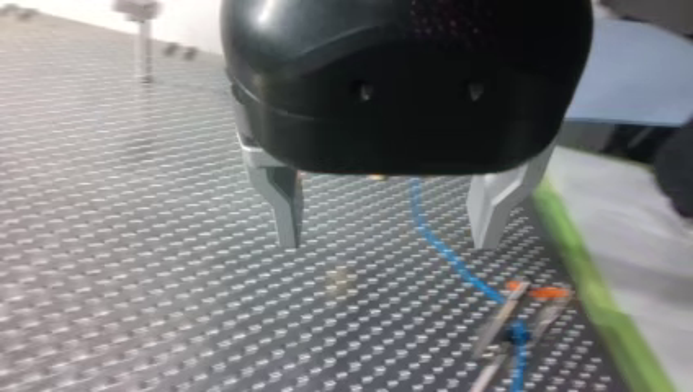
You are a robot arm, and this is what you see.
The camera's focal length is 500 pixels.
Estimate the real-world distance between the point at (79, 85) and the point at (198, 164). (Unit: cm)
About 21.4 centimeters
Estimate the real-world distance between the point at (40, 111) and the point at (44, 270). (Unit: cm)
About 25.6 centimeters
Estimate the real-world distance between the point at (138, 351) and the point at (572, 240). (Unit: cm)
About 50.7 centimeters
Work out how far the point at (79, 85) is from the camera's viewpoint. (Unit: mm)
About 623 millimeters
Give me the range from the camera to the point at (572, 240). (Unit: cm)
About 61.9 centimeters
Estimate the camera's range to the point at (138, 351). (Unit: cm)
About 34.8 centimeters
